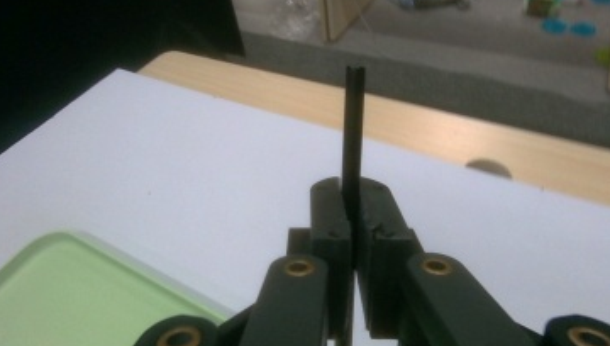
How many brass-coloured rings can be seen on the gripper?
There are four brass-coloured rings on the gripper.
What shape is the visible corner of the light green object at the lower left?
The corner is rounded.
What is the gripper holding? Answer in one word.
Stick
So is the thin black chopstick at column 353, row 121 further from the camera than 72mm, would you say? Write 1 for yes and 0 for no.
1
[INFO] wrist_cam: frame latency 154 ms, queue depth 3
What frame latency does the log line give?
154 ms
